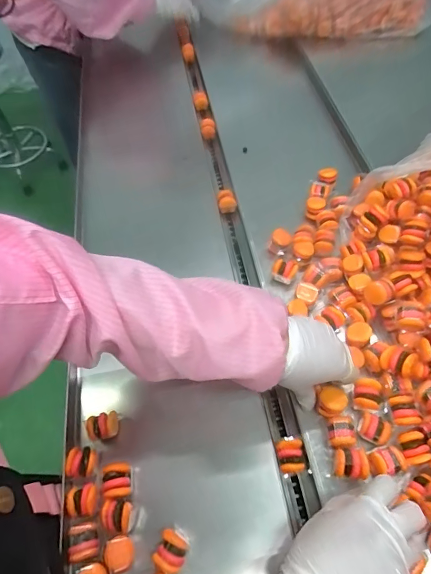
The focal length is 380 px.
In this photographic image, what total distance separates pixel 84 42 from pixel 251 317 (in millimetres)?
846

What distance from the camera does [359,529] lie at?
12.26 inches

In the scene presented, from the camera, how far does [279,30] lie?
847 mm

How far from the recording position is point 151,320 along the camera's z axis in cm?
33.4

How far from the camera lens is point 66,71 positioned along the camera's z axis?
3.402 feet

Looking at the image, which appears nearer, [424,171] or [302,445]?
[302,445]

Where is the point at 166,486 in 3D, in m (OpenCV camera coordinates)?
(-0.055, 0.223, 0.429)

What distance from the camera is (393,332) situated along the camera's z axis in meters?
0.475

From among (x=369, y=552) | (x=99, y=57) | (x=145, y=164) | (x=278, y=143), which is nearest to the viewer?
(x=369, y=552)

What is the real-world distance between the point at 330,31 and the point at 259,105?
11.37 inches

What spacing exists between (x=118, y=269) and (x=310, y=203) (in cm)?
35.3

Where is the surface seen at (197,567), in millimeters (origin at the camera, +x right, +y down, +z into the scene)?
(-18, 283, 386)

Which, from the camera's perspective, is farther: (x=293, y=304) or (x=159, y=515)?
(x=293, y=304)

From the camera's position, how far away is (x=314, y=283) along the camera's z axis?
512 millimetres

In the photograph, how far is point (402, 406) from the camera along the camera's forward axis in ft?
1.385

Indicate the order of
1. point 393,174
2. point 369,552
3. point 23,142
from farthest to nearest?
1. point 23,142
2. point 393,174
3. point 369,552

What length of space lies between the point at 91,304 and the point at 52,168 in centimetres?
164.0

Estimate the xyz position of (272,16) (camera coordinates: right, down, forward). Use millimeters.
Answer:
(127, -603, 856)

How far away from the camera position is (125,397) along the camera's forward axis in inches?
18.86

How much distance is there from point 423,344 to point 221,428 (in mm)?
251

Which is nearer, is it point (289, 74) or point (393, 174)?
point (393, 174)

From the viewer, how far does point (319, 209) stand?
23.06 inches

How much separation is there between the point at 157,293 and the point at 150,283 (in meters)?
0.011
